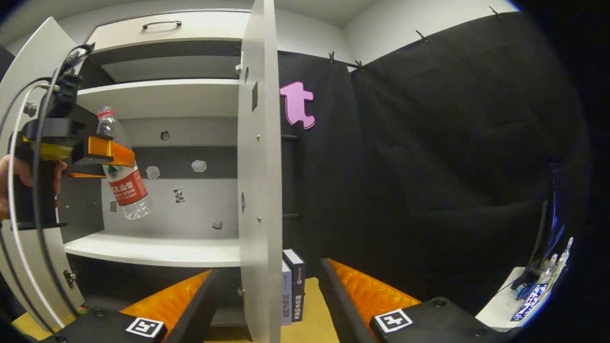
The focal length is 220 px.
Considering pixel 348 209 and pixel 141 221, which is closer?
pixel 141 221

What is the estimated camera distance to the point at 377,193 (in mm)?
1086

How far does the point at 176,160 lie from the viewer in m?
0.654

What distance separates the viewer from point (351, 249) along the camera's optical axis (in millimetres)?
1063

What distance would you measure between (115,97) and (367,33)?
7.388 ft

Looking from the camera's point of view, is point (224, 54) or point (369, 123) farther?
point (369, 123)

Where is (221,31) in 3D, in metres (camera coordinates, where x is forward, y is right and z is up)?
(0.437, -0.197, 0.427)

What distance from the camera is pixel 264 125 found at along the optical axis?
219 millimetres

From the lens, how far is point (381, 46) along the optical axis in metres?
1.613

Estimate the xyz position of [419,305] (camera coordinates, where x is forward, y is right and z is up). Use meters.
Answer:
(0.072, 0.057, -0.068)

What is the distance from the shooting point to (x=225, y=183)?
0.722 metres

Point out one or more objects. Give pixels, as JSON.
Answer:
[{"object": "white cabinet doors", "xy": [259, 183]}]

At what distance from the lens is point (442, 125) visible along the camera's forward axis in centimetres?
81.6

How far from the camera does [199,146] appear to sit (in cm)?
68.9

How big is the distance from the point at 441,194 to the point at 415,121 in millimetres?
389

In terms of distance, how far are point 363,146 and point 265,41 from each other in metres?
1.003

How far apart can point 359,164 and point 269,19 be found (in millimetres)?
960
